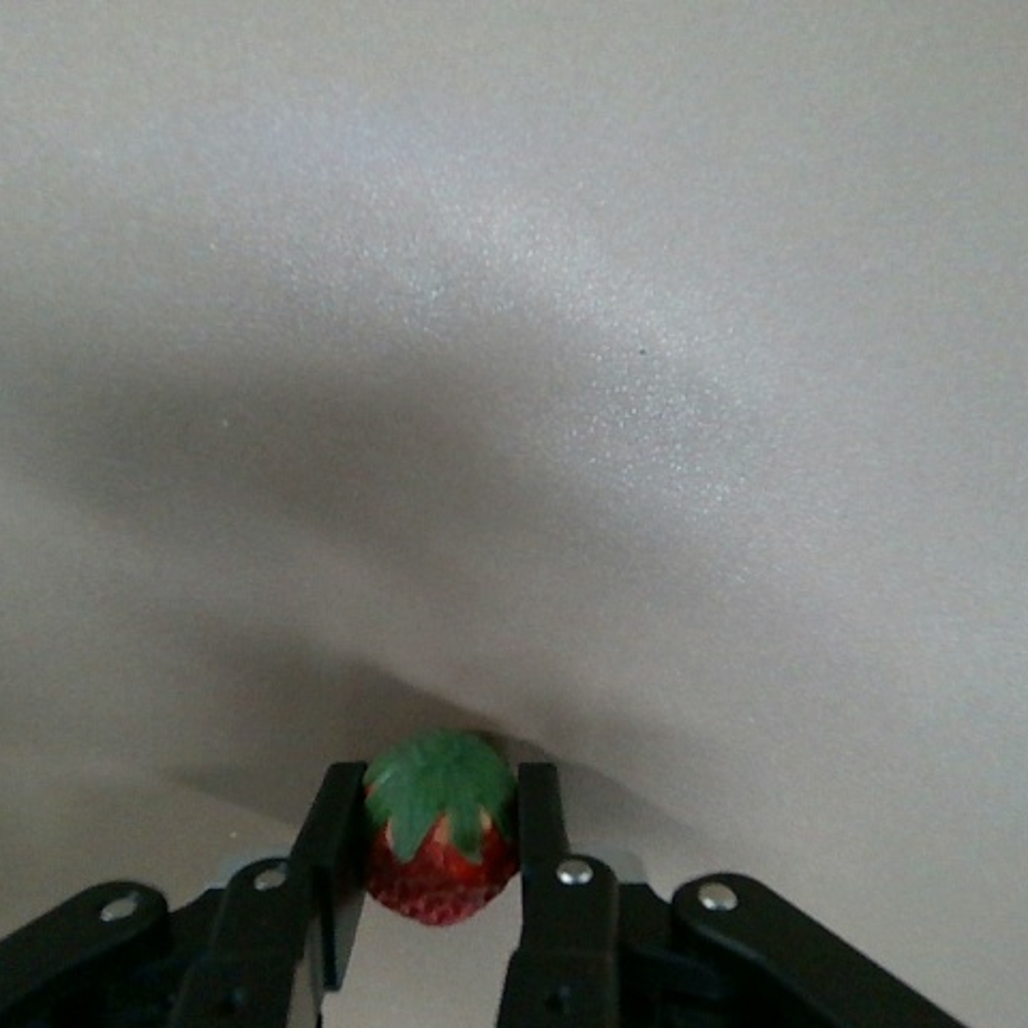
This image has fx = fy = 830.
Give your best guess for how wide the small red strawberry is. 0.023 m
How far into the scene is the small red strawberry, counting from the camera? 0.139 m
